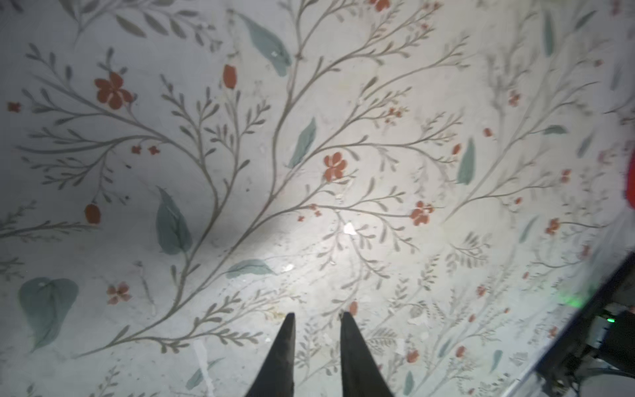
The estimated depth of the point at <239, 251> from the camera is 12.3 cm.
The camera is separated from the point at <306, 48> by 11.5 cm.
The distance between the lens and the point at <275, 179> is 12.2 cm.
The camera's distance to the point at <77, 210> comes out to 9.7 cm.
